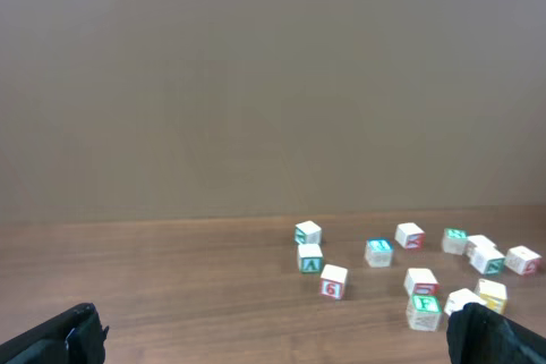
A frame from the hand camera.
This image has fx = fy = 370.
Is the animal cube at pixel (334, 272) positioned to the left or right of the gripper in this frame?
Right.

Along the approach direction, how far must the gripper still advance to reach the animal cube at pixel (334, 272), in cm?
32 cm.

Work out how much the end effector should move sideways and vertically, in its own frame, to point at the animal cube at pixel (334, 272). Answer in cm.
Right: 7 cm / down: 24 cm.

